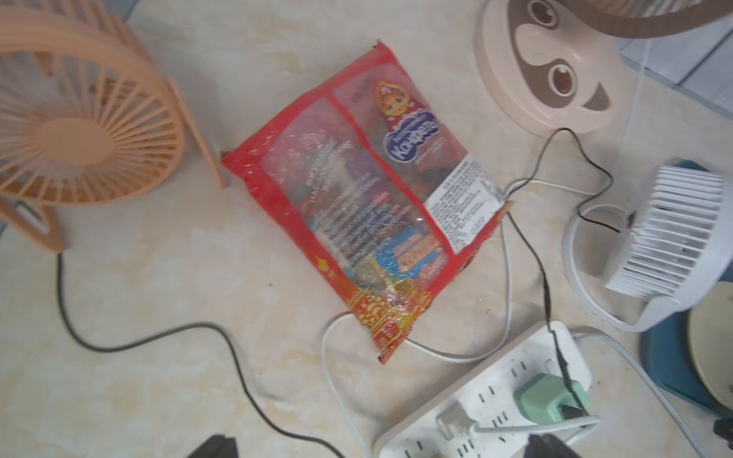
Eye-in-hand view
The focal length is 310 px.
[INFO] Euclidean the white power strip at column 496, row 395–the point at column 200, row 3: 481 millimetres
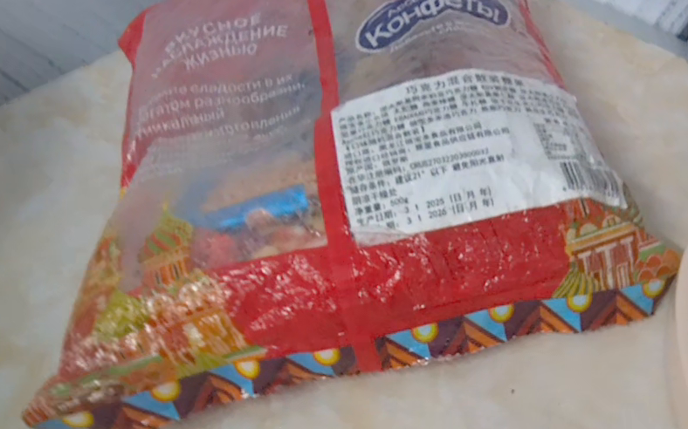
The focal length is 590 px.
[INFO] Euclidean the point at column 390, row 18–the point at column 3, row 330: 202 millimetres
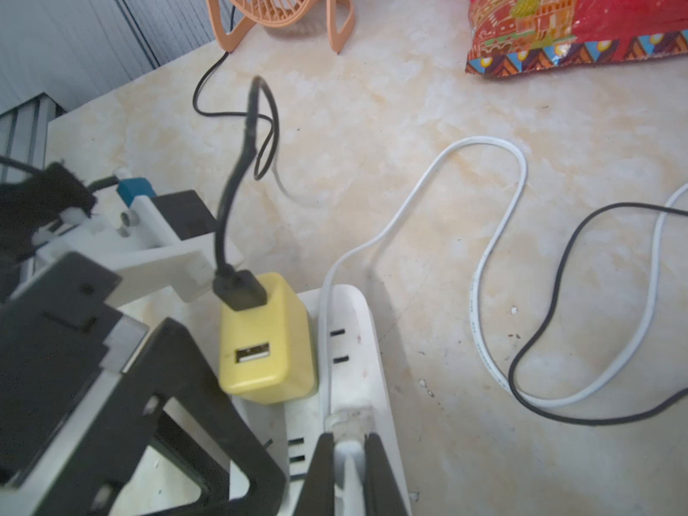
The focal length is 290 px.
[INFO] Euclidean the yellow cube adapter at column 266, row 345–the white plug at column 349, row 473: 46 millimetres
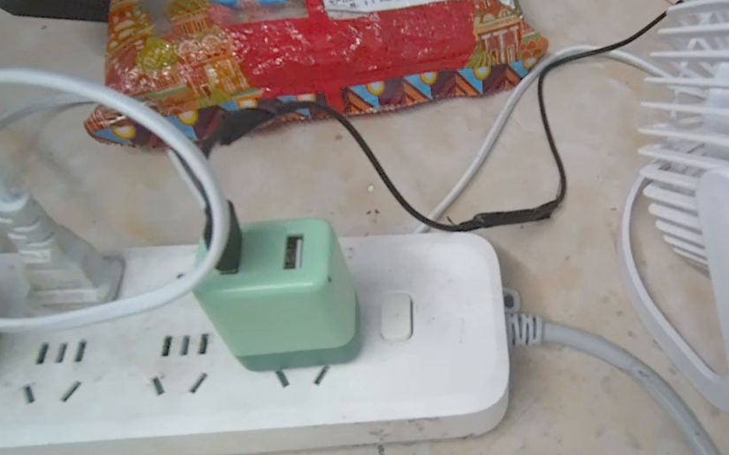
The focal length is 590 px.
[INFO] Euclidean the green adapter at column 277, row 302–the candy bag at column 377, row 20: 153 millimetres
